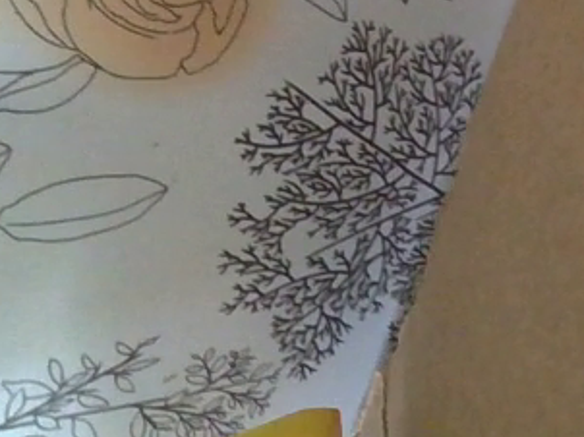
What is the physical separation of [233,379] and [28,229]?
0.041 metres

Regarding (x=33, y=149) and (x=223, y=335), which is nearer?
(x=33, y=149)

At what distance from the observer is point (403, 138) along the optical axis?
119 millimetres

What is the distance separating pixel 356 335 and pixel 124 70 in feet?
0.201

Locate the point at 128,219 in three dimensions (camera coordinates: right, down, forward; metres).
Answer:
(-0.021, 0.000, 0.103)

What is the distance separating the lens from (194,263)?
0.363 feet

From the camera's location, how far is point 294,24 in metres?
0.103

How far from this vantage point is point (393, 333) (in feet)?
0.443

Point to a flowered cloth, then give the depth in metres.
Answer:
(62, 184), 0.098 metres

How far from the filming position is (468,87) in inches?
4.77

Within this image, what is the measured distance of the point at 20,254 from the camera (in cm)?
9.9

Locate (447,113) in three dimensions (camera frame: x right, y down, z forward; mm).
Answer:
(26, -17, 121)

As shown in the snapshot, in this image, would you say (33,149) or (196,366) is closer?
(33,149)

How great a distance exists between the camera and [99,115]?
96 millimetres

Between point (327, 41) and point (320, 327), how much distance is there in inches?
1.87

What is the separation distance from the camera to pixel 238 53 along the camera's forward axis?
0.101 metres
